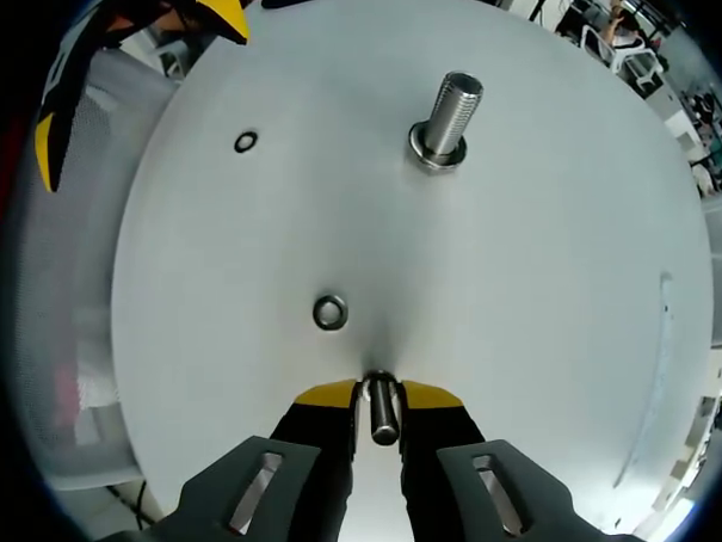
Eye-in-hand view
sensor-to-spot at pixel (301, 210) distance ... 14.4 centimetres
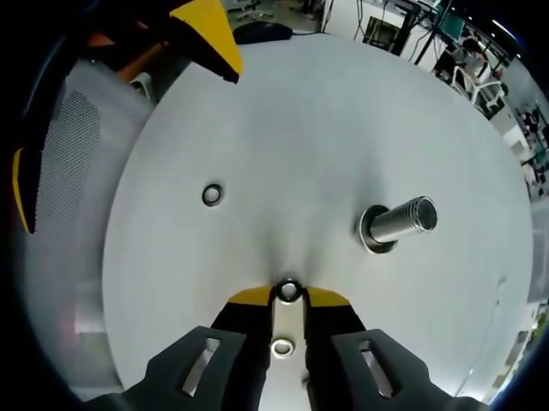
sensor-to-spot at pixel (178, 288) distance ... 12.2 centimetres
